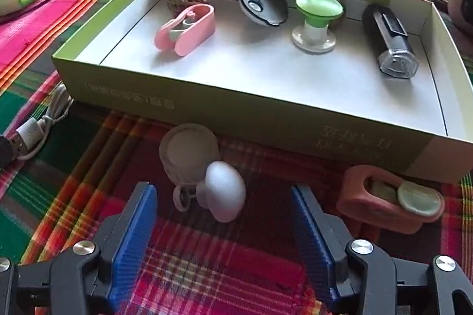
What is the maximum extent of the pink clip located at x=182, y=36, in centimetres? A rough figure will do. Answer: 5 cm.
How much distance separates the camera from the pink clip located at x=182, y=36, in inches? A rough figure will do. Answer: 8 in.
